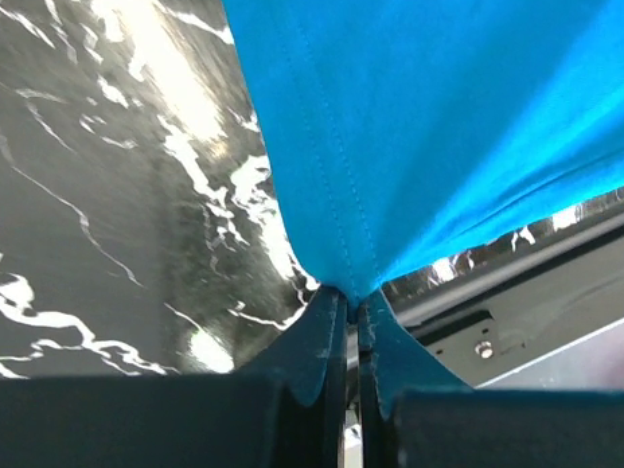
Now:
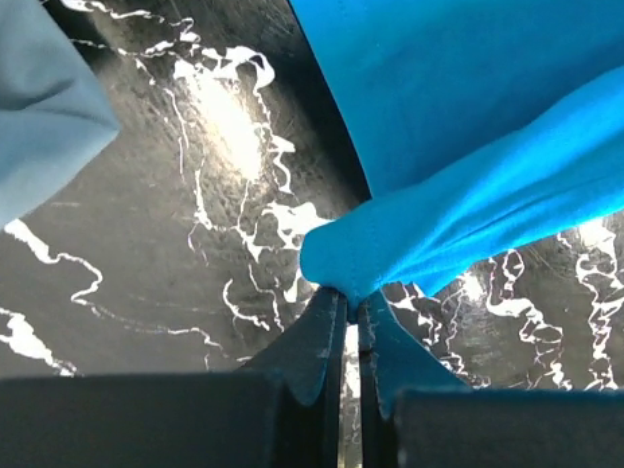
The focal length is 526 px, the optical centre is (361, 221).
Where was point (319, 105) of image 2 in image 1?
out of view
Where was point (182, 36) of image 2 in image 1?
out of view
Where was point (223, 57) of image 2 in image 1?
out of view
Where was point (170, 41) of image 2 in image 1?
out of view
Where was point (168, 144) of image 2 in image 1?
out of view
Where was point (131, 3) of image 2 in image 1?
out of view
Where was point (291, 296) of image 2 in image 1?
out of view
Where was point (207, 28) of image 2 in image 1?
out of view
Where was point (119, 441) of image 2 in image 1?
on the gripper
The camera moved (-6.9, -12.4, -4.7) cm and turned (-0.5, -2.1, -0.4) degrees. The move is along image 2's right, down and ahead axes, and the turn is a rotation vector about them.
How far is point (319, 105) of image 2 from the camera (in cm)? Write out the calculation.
Same point in image 1: out of view, so can't triangulate
Depth by eye ≈ 18.4 cm
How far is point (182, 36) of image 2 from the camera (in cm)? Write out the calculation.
Same point in image 1: out of view, so can't triangulate
Depth by eye ≈ 15.7 cm
